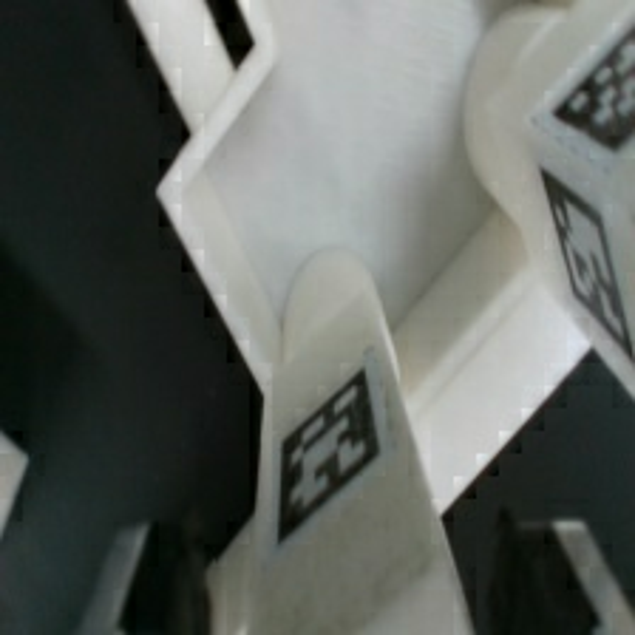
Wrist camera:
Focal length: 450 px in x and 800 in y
Input: Assess if point column 143, row 429 is at a larger distance from the camera than point column 471, row 435.
Output: yep
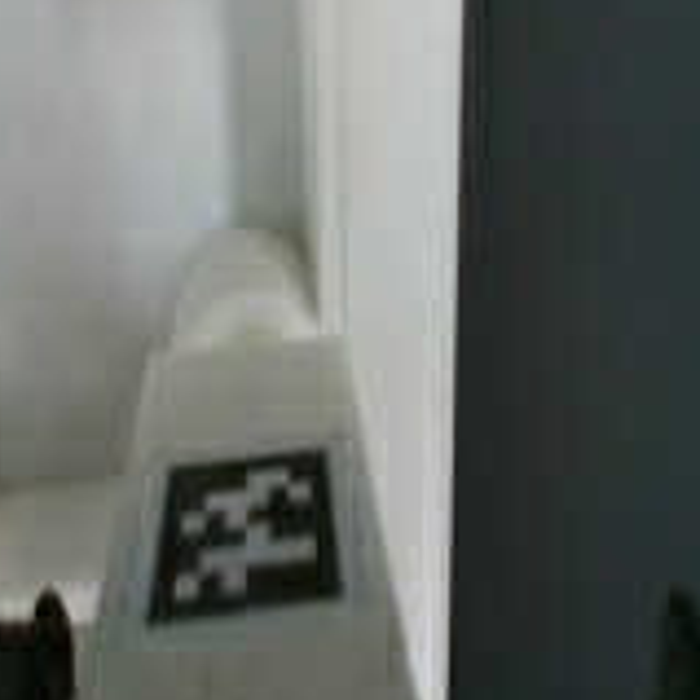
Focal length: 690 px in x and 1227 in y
Input: Assess if point column 622, row 345 is at a larger distance from the camera than the rounded peg at column 244, row 283.
Output: yep
